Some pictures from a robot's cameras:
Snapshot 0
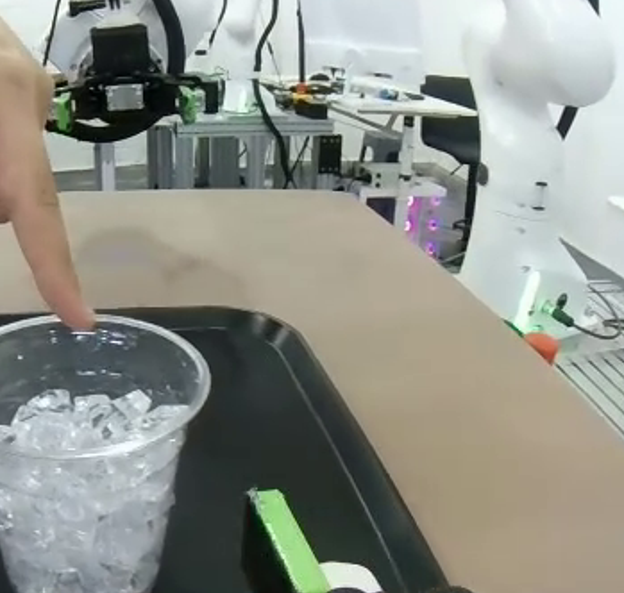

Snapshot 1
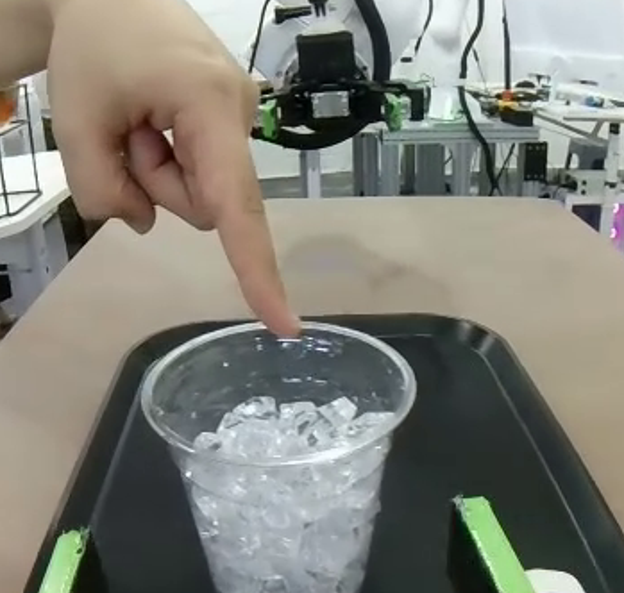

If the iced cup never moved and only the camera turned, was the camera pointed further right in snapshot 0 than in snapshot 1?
yes
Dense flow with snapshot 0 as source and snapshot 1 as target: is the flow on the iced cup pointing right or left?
right
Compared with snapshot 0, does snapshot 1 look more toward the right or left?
left
